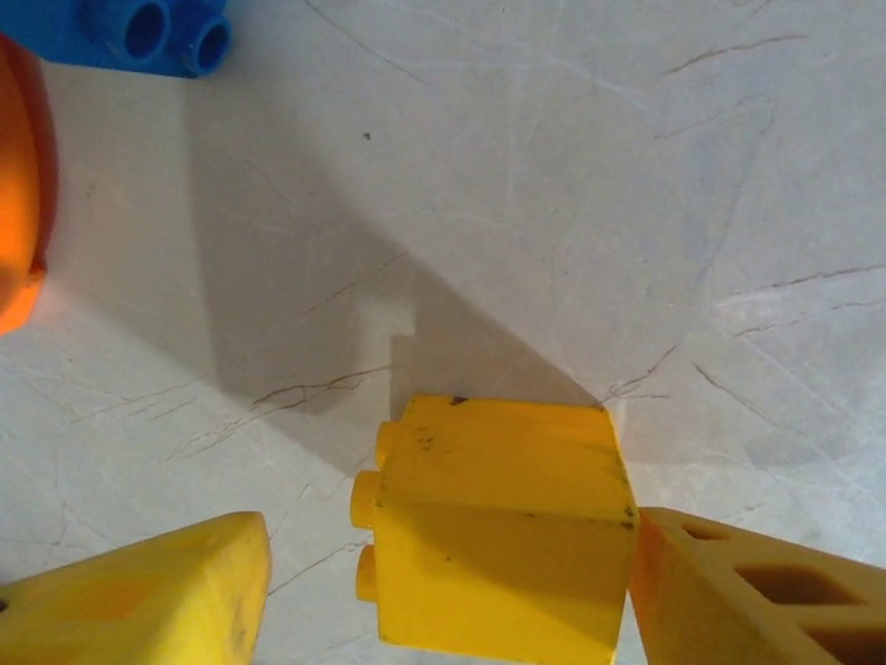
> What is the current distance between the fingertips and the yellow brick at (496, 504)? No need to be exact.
Around 2 centimeters, I'd say.
